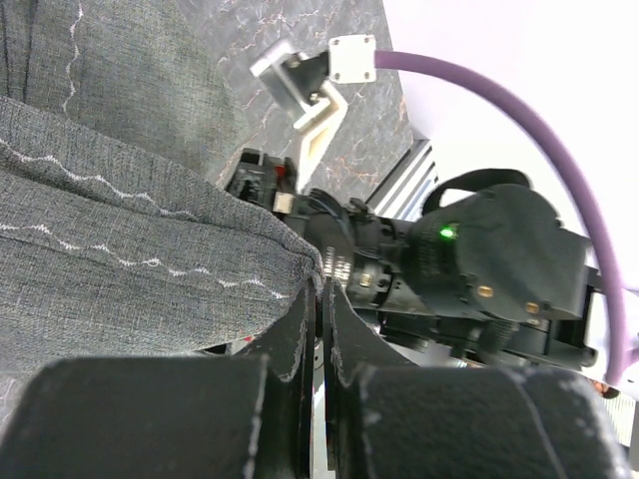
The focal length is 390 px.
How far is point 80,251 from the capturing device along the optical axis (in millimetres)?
163

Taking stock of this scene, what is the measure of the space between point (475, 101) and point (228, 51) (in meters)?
0.380

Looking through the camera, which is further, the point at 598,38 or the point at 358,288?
the point at 598,38

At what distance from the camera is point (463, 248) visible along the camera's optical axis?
14.9 cm

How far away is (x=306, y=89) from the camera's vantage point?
17.8 centimetres

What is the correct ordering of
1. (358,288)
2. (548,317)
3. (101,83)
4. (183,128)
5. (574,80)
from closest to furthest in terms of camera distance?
(548,317) → (358,288) → (101,83) → (183,128) → (574,80)

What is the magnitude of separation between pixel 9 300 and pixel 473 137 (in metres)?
0.601

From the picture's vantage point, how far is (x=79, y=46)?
237 mm

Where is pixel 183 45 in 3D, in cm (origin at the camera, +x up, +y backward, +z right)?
(14.6, -28.8, -10.6)

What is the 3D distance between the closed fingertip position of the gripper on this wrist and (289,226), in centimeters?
4.3

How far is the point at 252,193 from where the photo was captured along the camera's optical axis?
181mm

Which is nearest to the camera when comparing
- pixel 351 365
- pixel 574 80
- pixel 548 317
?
pixel 351 365

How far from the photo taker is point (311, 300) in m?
0.119

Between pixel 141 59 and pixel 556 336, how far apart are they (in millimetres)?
322

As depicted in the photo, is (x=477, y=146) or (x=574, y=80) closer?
(x=574, y=80)

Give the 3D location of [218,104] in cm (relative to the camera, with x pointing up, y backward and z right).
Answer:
(11.2, -32.0, -8.8)

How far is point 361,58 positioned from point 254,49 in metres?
0.211

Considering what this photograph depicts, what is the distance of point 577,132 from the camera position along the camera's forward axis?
0.515 m

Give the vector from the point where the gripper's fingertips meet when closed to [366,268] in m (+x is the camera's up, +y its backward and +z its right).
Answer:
(0.004, -0.057, 0.024)

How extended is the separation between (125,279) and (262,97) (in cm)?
24.2

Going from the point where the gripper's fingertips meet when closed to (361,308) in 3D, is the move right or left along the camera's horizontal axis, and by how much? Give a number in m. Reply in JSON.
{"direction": "right", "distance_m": 0.023}

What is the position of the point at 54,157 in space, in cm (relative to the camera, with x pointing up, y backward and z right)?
(3.5, -15.9, -11.1)

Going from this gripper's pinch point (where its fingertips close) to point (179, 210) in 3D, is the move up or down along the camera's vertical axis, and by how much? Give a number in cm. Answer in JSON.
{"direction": "up", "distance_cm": 3.2}

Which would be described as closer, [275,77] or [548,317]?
[548,317]

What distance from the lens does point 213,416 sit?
0.030m

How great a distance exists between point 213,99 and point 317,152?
16.7 centimetres

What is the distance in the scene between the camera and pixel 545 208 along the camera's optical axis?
0.514ft
